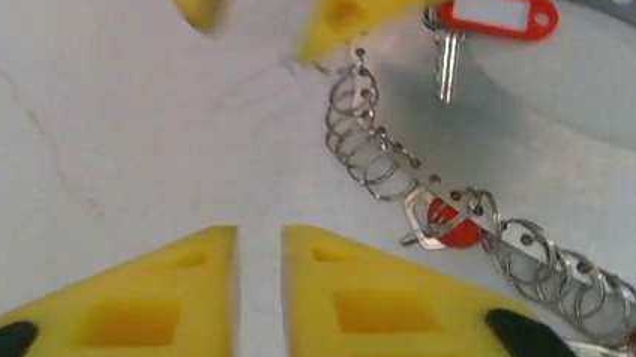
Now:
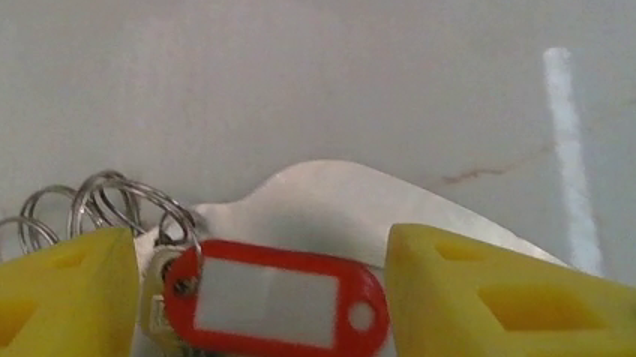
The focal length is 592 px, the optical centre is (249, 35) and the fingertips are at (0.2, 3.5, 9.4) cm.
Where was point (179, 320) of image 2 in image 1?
[445, 13]
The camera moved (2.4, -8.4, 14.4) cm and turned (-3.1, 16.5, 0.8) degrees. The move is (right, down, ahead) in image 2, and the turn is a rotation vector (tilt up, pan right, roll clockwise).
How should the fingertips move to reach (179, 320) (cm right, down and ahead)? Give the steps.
Match in image 1: (445, 13)
Lens distortion: small
Without the rotation = (445, 13) rotated by (3.1, -16.5, -0.8) degrees = (268, -19)
Shift in y = -19 - 320 = -339 px
Pixels from centre = -19 - 35 = -54 px
Depth = (focal length * move down - pixels from centre * move ahead) / shift = (592 * (-8.4) - (-54) * 14.4) / (-339) = (-4972.8 - (-777.6)) / (-339) = -4195.2 / (-339) = 12.4 cm
Right of the camera = (x - centre x) * depth / focal length = (179 - 249) * 12.4 / 592 = -1.5 cm
Down from the camera = (y - centre y) * depth / focal length = (320 - 35) * 12.4 / 592 = 6.0 cm
Offset = (right, down, depth) - fingertips = (-1.5, 6.0, 12.4) - (0.2, 3.5, 9.4) = (-1.7, 2.5, 3.0) cm
Between the fingers? no
